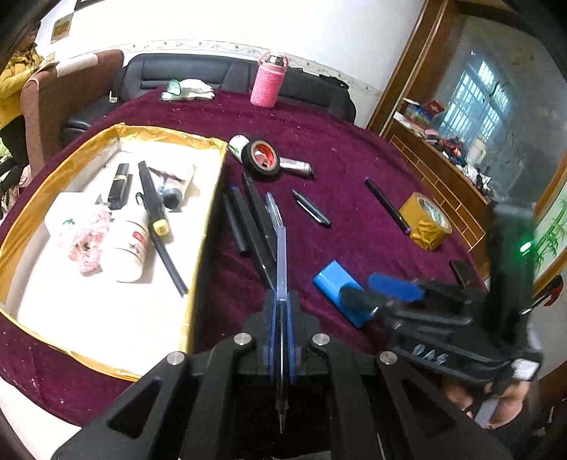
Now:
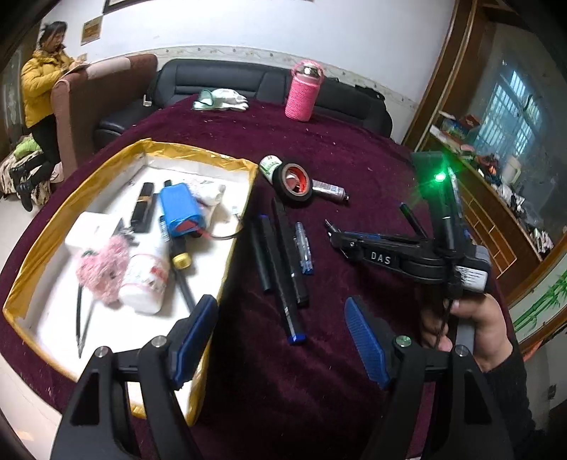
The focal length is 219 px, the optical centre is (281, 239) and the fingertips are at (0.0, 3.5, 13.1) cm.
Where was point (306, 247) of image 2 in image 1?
[277, 214]
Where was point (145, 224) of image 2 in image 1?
[122, 201]
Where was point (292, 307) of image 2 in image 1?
[269, 265]
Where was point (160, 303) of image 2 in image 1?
[141, 269]
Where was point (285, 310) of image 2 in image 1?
[263, 267]
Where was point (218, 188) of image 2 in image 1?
[191, 166]
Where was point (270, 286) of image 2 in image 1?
[246, 248]
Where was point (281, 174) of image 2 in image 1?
[250, 150]
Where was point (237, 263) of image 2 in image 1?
[213, 228]
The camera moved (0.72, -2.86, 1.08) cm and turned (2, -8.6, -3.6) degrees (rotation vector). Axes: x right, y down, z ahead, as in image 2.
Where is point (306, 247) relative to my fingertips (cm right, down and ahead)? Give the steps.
Same point in image 1: (277, 214)
Lens distortion: small
Corrected for the turn = (277, 214) rotated by (-2, 8.6, 3.6) degrees = (311, 222)
Disparity in y = 222 − 247 = -25 px
Pixels from centre = 222 − 239 = -17 px
Depth = (focal length × move down − pixels from centre × move ahead) ÷ disparity = (219 × (-2.86) − (-17) × 1.08) ÷ (-25) = (-626.34 − (-18.36)) ÷ (-25) = -607.98 ÷ (-25) = 24.3 cm
Right of the camera = (x − centre x) × depth ÷ focal length = (306 − 281) × 24.3 ÷ 219 = 2.8 cm
Down from the camera = (y − centre y) × depth ÷ focal length = (247 − 239) × 24.3 ÷ 219 = 0.9 cm
Offset = (right, down, depth) − fingertips = (2.8, 0.9, 24.3) − (0.0, 3.5, 13.1) = (2.8, -2.6, 11.2) cm
Between the fingers? no
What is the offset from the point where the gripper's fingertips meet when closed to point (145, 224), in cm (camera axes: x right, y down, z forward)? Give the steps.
Same point in image 1: (122, 201)
Lens distortion: too large to triangulate
Depth ≈ 20.3 cm
Right of the camera ≈ -14.7 cm
Down from the camera ≈ -1.6 cm
Offset = (right, down, depth) − fingertips = (-14.7, -1.6, 20.3) − (0.0, 3.5, 13.1) = (-14.7, -5.1, 7.2) cm
Between the fingers? no
